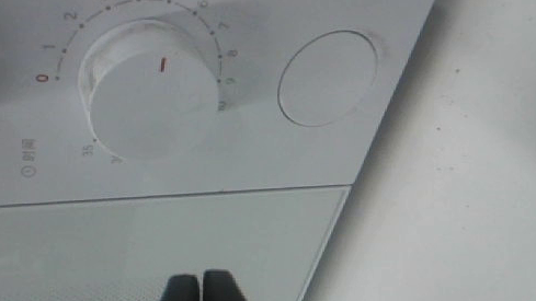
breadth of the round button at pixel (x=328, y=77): 1.3 inches
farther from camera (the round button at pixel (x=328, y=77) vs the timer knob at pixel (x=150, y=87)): the round button
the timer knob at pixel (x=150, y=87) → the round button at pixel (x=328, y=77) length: 2.6 inches
